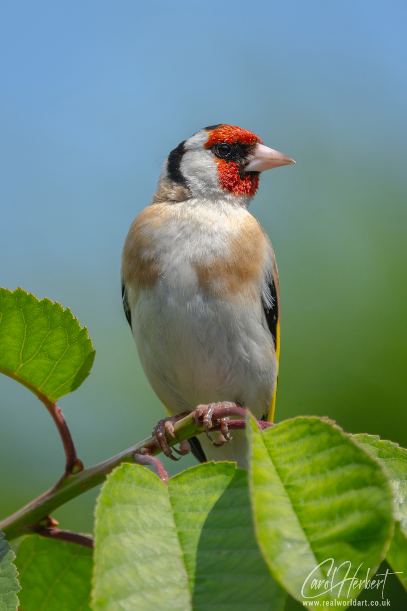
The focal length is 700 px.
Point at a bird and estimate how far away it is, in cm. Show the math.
Pixel: (206, 287)
Edges: (206, 128), (206, 460)
Size in pixels = 460 − 128 = 332 px
True size ≈ 10.3 cm
Depth = focal length × true size / size in pixels = 700 × 10.3 / 332 = 21.7 cm
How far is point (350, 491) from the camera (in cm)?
11.4
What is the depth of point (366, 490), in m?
0.113
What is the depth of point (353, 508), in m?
0.113
